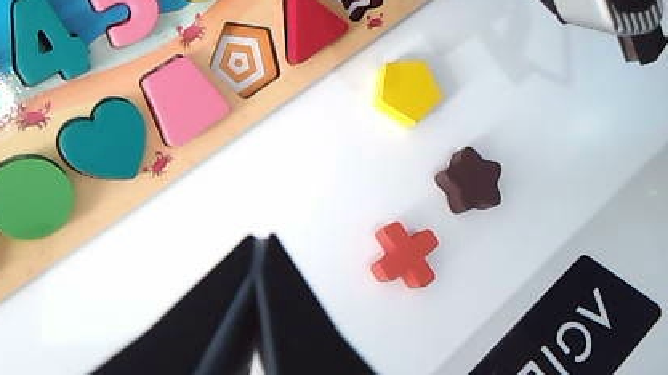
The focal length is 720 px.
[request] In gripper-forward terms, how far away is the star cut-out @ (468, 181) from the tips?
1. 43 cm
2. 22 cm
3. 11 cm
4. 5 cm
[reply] 2.
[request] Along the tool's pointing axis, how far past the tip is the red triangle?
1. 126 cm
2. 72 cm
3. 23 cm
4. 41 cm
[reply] 3.
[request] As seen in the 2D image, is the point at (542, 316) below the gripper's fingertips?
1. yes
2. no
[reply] 1.
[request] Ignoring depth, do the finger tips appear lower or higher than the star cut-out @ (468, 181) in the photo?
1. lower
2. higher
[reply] 1.
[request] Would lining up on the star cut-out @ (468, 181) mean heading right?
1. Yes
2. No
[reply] 1.
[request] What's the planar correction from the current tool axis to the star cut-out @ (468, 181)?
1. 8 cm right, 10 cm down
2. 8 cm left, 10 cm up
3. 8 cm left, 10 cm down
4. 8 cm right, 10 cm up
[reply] 1.
